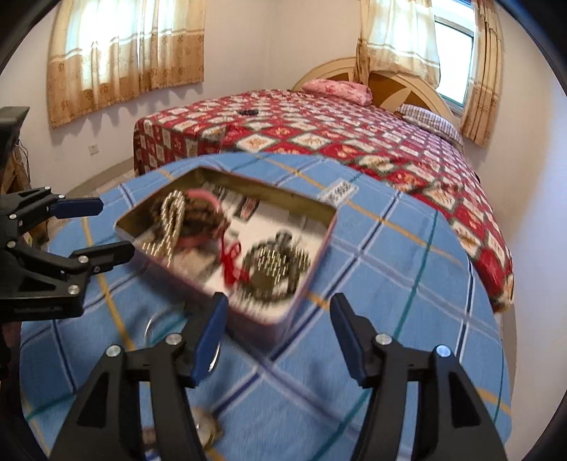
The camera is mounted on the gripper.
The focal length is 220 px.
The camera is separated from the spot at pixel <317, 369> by 0.15 meters.
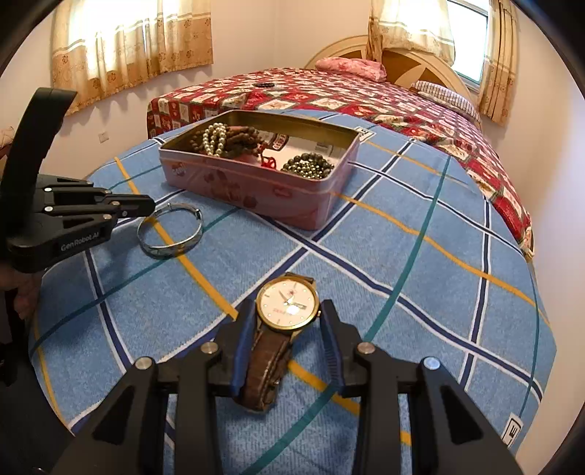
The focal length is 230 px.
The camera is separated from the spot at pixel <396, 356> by 0.11 meters.
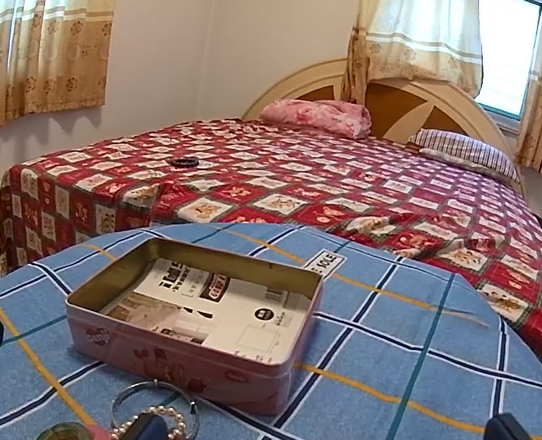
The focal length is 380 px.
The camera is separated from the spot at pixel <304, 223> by 0.64 meters.
